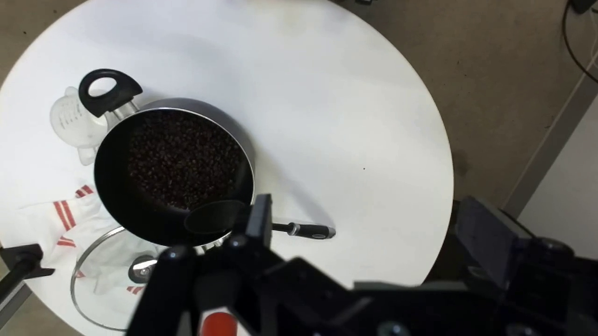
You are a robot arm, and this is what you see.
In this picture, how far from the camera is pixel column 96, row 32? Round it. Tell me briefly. Looks like 54 centimetres.
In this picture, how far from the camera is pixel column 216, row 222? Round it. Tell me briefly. Looks like 52 centimetres.
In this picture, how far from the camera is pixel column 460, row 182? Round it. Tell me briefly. Looks like 155 centimetres.
